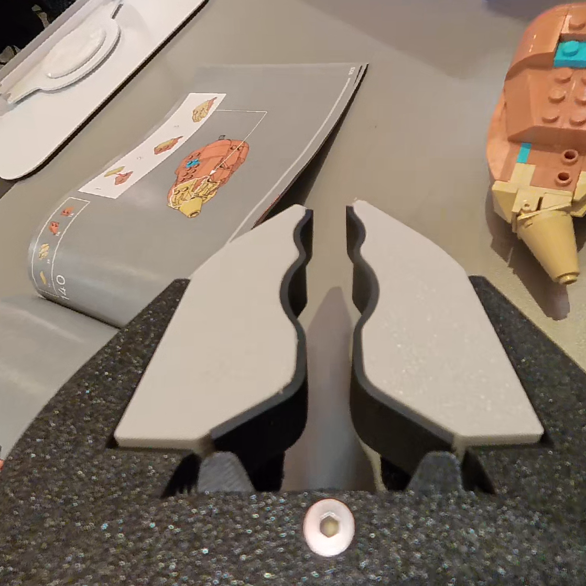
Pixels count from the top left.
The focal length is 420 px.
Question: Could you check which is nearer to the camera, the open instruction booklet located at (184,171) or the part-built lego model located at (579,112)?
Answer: the part-built lego model

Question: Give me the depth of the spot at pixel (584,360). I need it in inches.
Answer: ~5.1in

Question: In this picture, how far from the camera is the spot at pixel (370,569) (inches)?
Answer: ~2.0in

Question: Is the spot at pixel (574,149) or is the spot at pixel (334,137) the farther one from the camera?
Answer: the spot at pixel (334,137)

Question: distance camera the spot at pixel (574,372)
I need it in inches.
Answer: ~2.8in

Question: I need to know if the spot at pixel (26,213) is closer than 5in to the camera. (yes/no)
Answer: no

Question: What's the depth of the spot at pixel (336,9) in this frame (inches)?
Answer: ~9.9in

